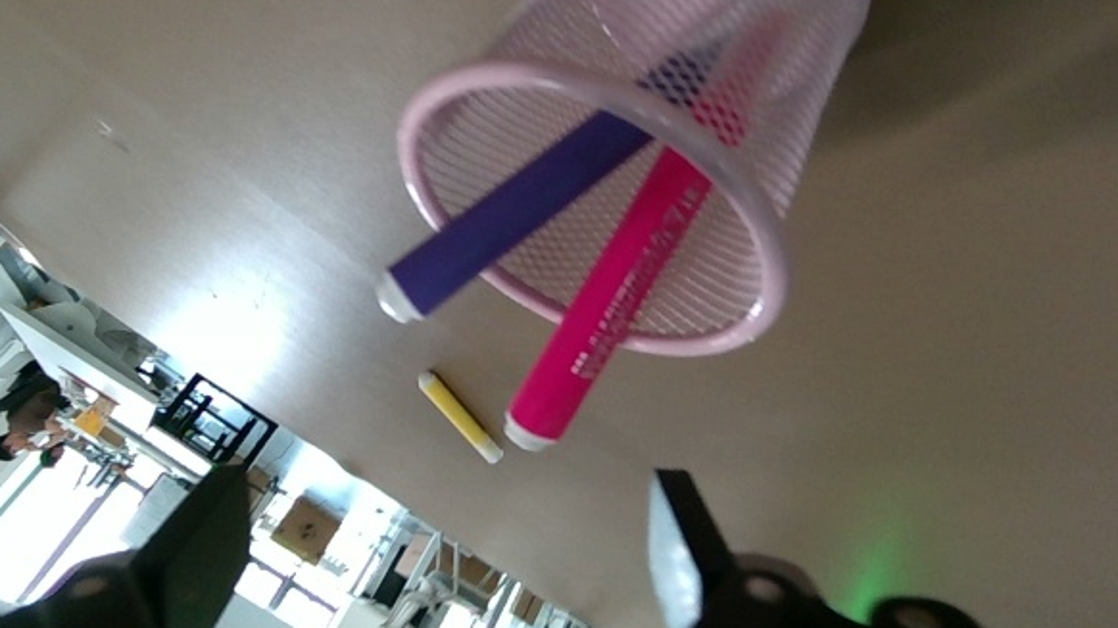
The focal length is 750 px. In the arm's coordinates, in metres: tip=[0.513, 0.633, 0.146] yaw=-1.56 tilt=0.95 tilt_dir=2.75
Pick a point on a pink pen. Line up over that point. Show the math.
Pink pen: at (659, 217)
Spot straight below the gripper: (562, 307)
Gap right in the image: about 0.015 m
Gap up in the image: about 0.032 m
Image right, in the arm's axes = (cos(yaw), sin(yaw)) = (cos(-1.56), sin(-1.56)) = (0.011, -1.000)
Image up, in the arm's axes = (-sin(yaw), cos(yaw)) = (1.000, 0.011)
Move = gap right * image right + gap up * image up = 0.015 * (0.011, -1.000) + 0.032 * (1.000, 0.011) = (0.032, -0.015) m
Goal = tip + move = (0.513, 0.633) + (0.032, -0.015) = (0.545, 0.618) m
Length of the move = sqrt(0.032^2 + (-0.015)^2) = 0.035 m
Lined up to begin with (within 0.02 m)? 0.035 >= 0.02, so no
